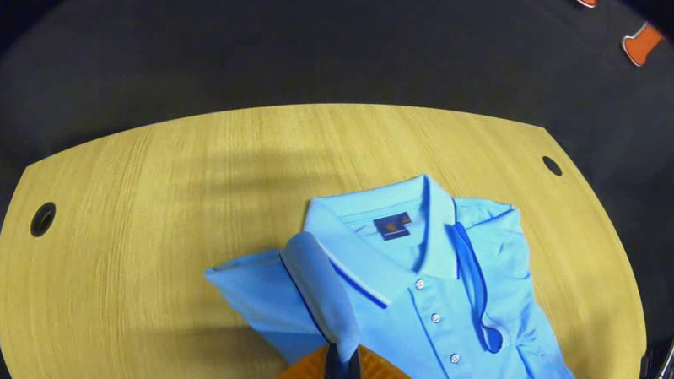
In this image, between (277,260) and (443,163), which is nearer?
(277,260)

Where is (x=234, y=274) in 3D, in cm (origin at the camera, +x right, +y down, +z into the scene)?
(-8.4, 7.6, 19.8)

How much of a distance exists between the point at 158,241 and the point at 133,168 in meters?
0.132

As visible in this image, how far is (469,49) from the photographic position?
0.289 metres

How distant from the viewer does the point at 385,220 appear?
0.857 ft

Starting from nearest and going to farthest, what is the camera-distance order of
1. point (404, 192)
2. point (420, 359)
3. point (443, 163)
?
point (420, 359) → point (404, 192) → point (443, 163)

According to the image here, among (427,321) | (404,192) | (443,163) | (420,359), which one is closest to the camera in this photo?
(420,359)

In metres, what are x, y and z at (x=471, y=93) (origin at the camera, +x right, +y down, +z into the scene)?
(0.215, -0.189, 0.381)

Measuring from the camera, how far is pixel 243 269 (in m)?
0.199

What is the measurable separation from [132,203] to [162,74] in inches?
6.88

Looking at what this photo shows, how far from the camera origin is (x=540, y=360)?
0.169 m

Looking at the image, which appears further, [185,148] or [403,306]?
[185,148]

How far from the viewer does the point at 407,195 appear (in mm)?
283

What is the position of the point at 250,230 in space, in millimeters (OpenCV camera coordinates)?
(-81, 41, 241)

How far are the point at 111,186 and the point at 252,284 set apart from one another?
0.240 m

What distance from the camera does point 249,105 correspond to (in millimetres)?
341

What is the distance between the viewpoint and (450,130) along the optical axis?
15.64 inches

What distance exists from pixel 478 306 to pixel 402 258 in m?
0.095

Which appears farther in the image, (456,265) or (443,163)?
(443,163)

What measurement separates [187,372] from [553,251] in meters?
0.455

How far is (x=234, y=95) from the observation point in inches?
12.42

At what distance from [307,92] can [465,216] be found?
0.265 meters

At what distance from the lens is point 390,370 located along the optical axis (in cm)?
9.6
